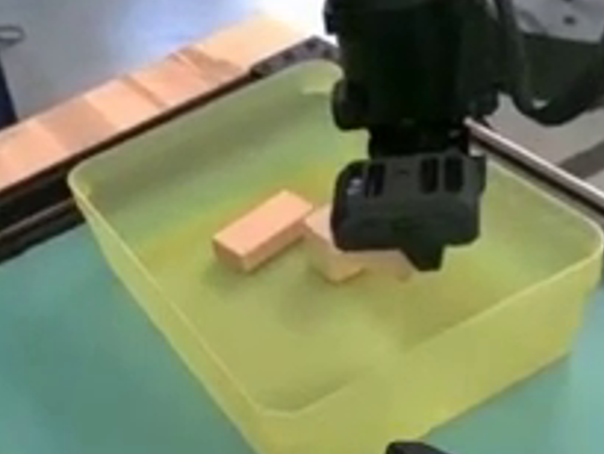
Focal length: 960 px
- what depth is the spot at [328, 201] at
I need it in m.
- 0.621 m
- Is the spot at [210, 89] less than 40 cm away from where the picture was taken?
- No
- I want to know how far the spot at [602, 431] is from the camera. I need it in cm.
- 46.4 cm
